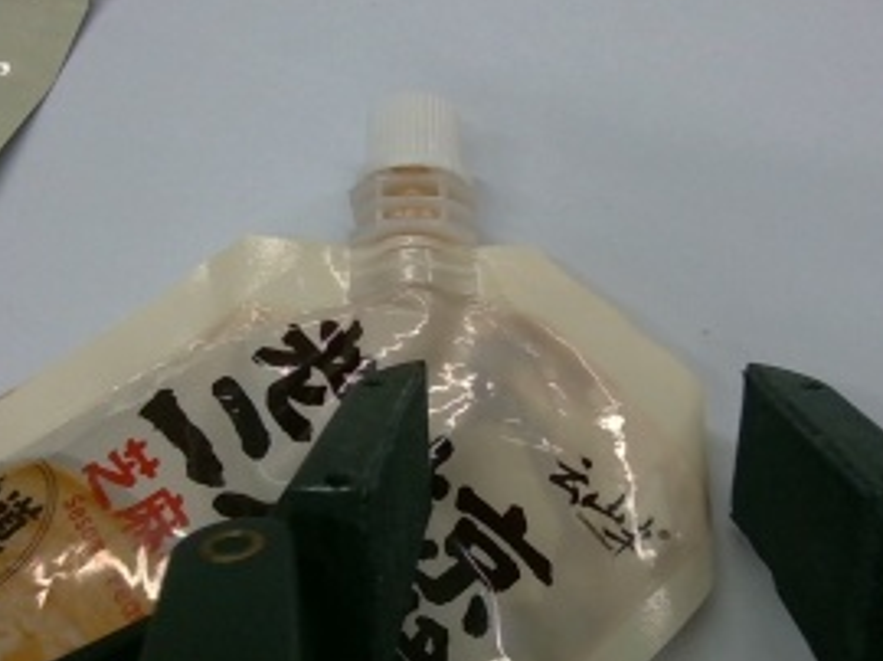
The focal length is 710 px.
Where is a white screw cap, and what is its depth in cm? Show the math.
Location: (413, 125)
Edge pixels: (370, 129), (458, 138)
Size in the image = √((458 − 370)² + (138 − 129)²) = 88 px
Actual size ≈ 1.8 cm
Distance from the camera = focal length × actual size / size in the image = 710 × 1.8 / 88 = 14.5 cm
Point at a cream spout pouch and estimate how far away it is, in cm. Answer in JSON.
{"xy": [8, 535], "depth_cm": 9.7}
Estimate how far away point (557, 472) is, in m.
0.10
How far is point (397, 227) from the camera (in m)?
0.13
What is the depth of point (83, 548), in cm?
9.3
